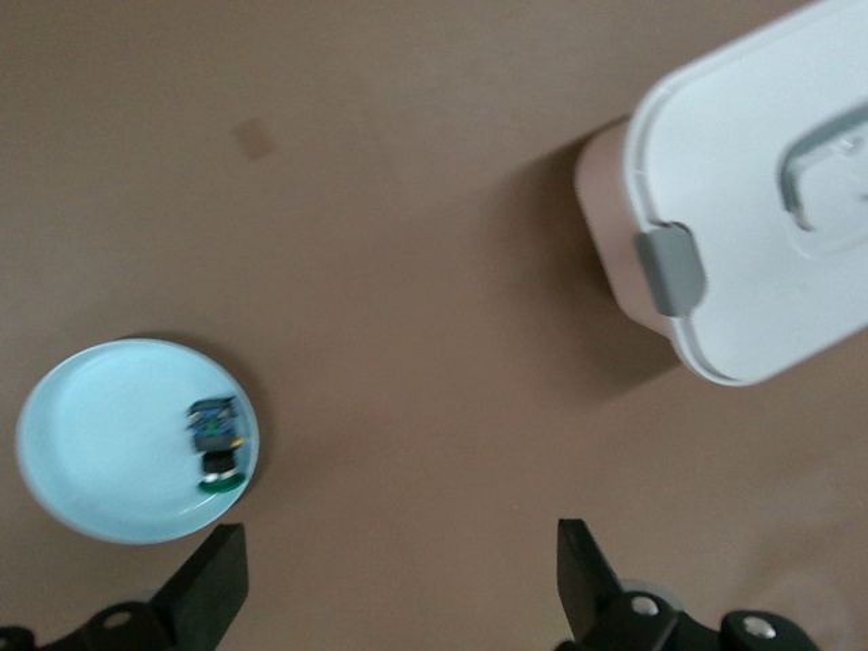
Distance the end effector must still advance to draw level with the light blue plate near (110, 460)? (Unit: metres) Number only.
0.288

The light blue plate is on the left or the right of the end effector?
left

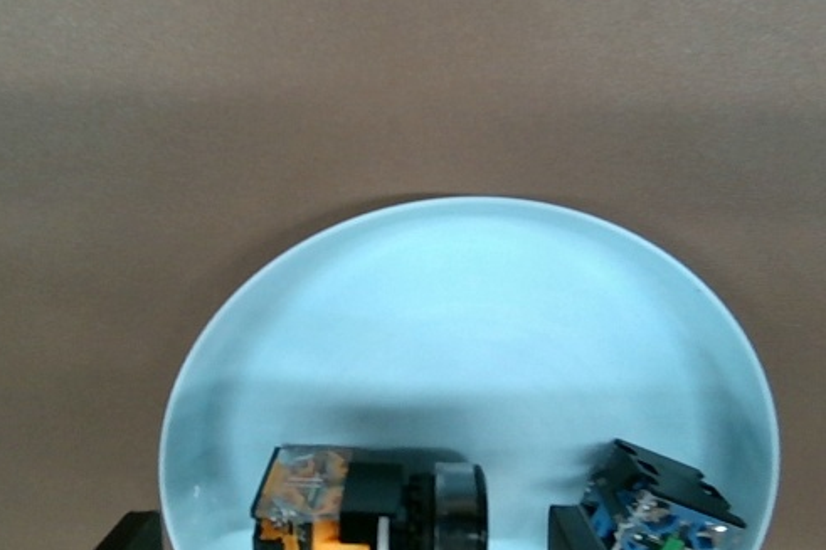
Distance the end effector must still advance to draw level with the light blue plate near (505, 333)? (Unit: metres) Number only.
0.037

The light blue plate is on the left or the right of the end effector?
right

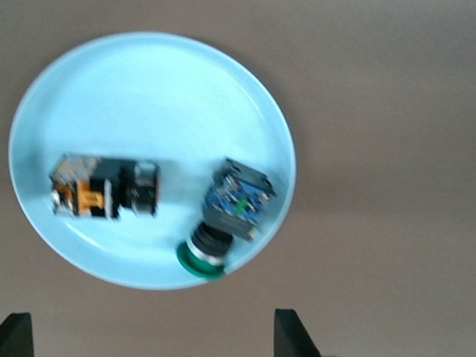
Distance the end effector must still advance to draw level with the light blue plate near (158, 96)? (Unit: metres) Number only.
0.104

